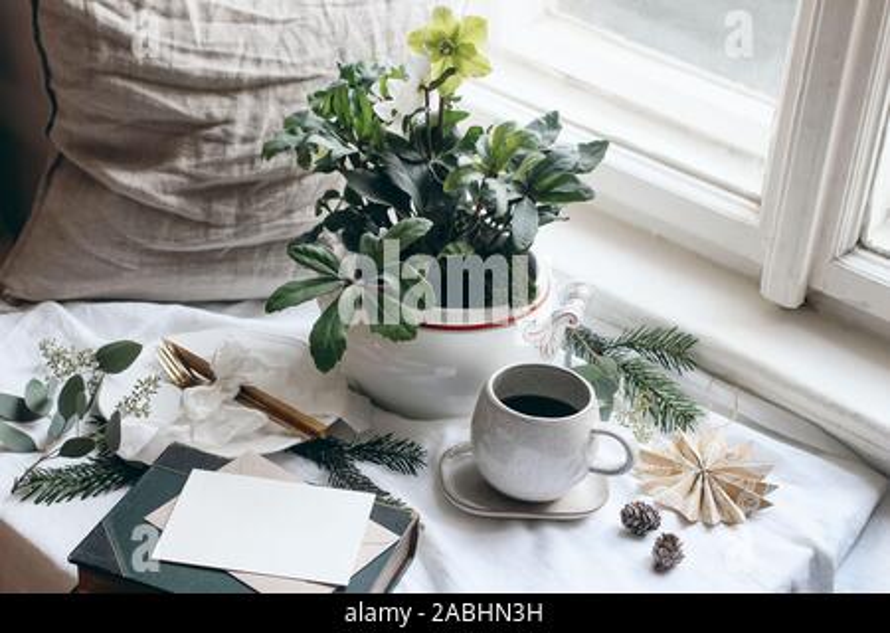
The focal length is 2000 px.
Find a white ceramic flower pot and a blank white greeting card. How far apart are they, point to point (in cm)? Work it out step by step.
White ceramic flower pot: pixel (457, 355), depth ≈ 147.2 cm
Blank white greeting card: pixel (266, 527), depth ≈ 139.8 cm
Offset in the image plane ≈ 17.9 cm
Depth offset = 147.2 - 139.8 = 7.4 cm
Distance = √(offset in the image plane² + depth offset²) = √(17.9² + 7.4²) = 19.4 cm
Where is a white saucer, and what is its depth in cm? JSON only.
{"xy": [507, 507], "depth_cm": 145.4}
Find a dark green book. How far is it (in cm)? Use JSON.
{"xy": [137, 541], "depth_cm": 137.5}
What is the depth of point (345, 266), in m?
1.48
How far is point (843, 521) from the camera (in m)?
1.48
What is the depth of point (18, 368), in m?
1.56
